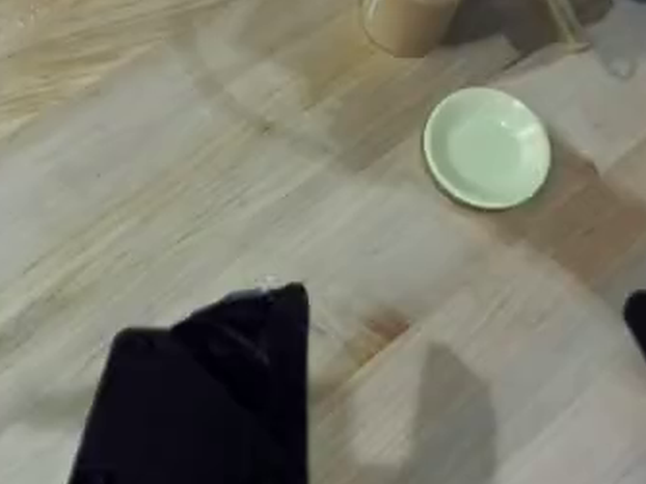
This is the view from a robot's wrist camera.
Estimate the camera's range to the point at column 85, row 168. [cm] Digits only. 39.9
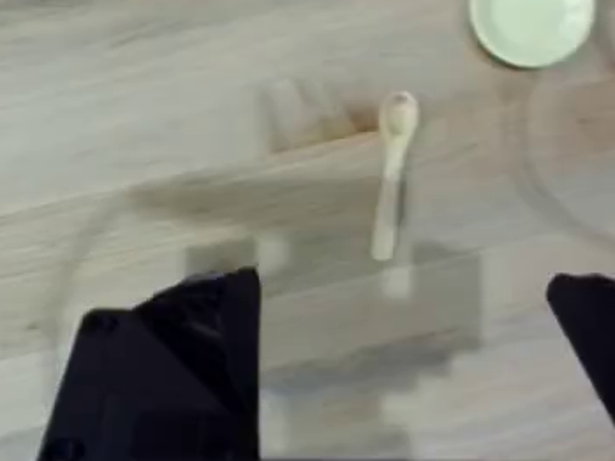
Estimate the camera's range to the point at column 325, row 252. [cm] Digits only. 41.9
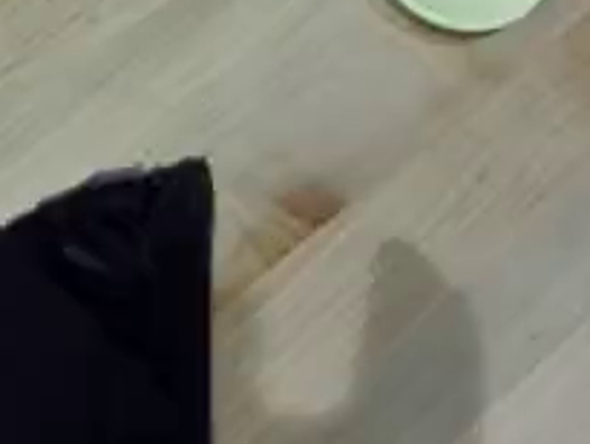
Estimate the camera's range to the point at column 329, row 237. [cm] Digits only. 40.1
